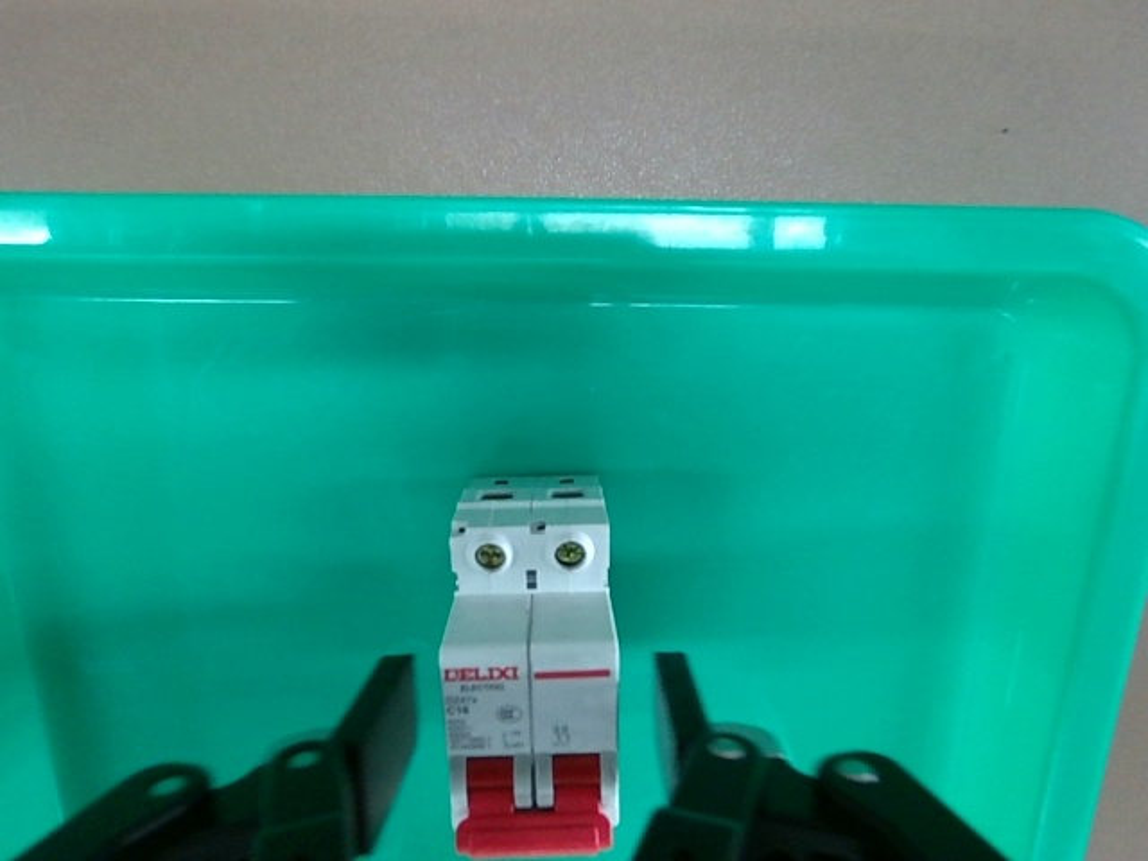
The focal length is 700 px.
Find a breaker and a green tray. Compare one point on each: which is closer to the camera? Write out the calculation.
Breaker: pixel (528, 655), depth: about 13.6 cm
Green tray: pixel (858, 422), depth: about 18.8 cm
Comparison: 13.6 < 18.8
Closer to the camera: breaker
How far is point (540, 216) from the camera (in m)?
0.142
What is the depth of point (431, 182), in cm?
17.2
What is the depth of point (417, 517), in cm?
19.3
